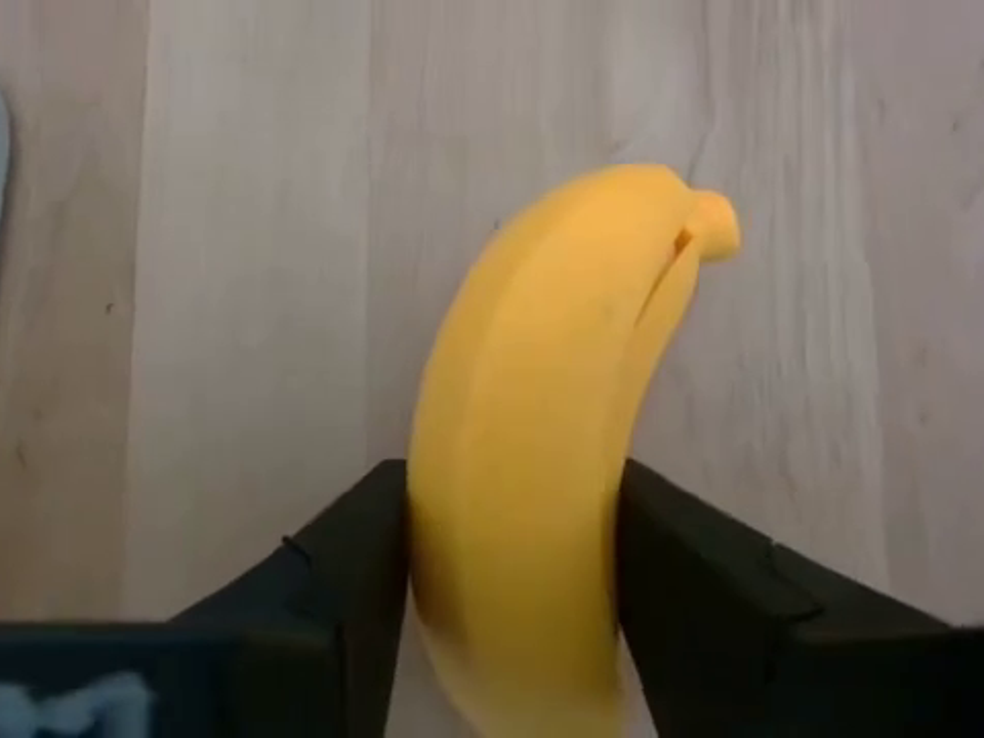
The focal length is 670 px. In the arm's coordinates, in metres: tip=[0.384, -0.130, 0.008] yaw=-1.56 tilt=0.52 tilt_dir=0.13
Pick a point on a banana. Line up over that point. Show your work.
Banana: pixel (581, 283)
Going straight down, the gripper lands at: (503, 482)
Gap right in the image ≈ 0.010 m
Gap up in the image ≈ 0.026 m
Image right, in the arm's axes = (cos(yaw), sin(yaw)) = (cos(-1.56), sin(-1.56)) = (0.011, -1.000)
Image up, in the arm's axes = (-sin(yaw), cos(yaw)) = (1.000, 0.011)
Move = gap right × image right + gap up × image up = 0.010 × (0.011, -1.000) + 0.026 × (1.000, 0.011) = (0.026, -0.010) m
Target = tip + move = (0.384, -0.130) + (0.026, -0.010) = (0.410, -0.140) m
Distance to move = √(0.026² + (-0.010)²) = 0.028 m
Lined up to begin with (within 0.02 m)? 0.028 ≥ 0.02, so no
